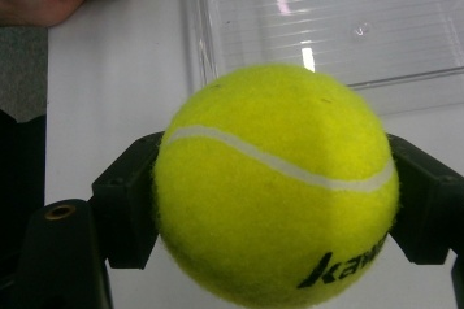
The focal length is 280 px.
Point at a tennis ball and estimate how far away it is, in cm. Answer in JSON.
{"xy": [276, 183], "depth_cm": 6.5}
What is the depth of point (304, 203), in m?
0.06
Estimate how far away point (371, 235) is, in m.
0.07
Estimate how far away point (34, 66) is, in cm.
100.9
